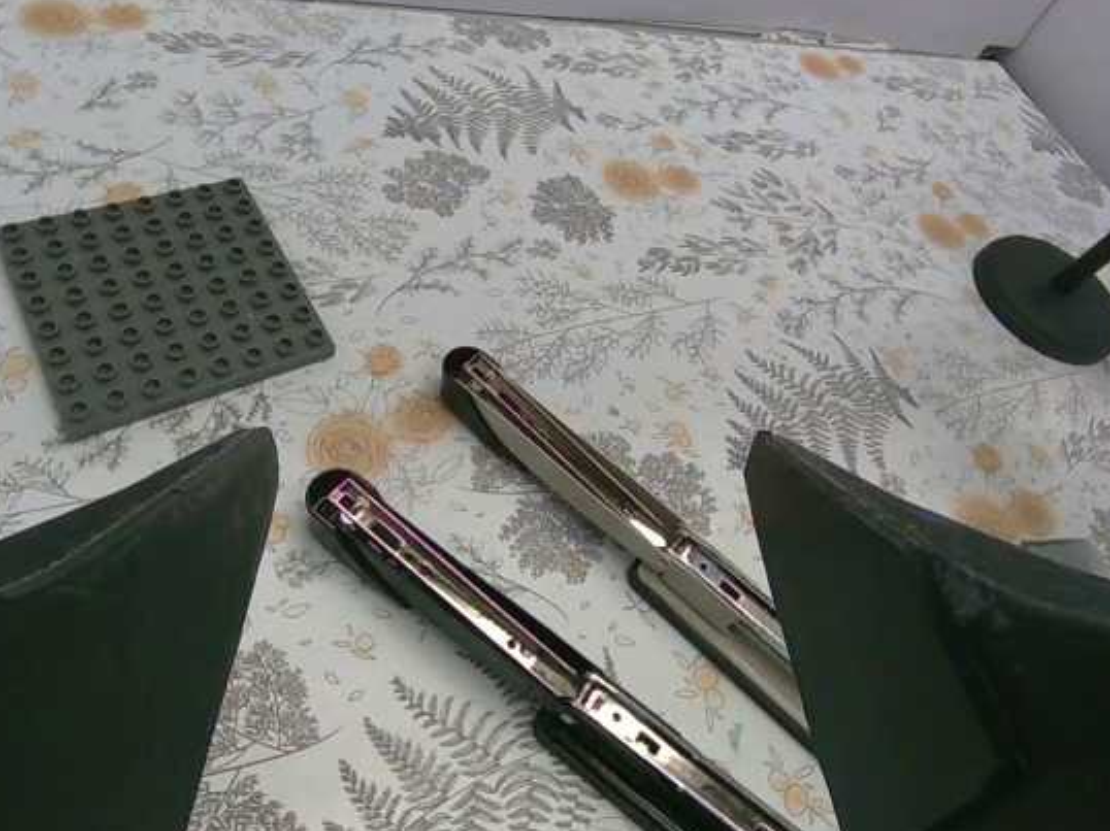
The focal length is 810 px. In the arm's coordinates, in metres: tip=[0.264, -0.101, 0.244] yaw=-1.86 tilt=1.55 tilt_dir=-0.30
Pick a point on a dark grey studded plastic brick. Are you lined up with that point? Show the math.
Dark grey studded plastic brick: pixel (161, 304)
Going straight down, the gripper lands at: (359, 737)
Offset right in the picture ≈ -0.123 m
Offset up in the picture ≈ 0.185 m
Picture right, in the arm's axes = (cos(yaw), sin(yaw)) = (cos(-1.86), sin(-1.86)) = (-0.285, -0.958)
Picture up, in the arm's axes = (-sin(yaw), cos(yaw)) = (0.958, -0.285)
Move = offset right × picture right + offset up × picture up = -0.123 × (-0.285, -0.958) + 0.185 × (0.958, -0.285) = (0.212, 0.065) m
Goal = tip + move = (0.264, -0.101) + (0.212, 0.065) = (0.476, -0.036) m
Distance to move = √(0.212² + 0.065²) = 0.222 m
Lined up (within 0.02 m)? 0.222 ≥ 0.02, so no
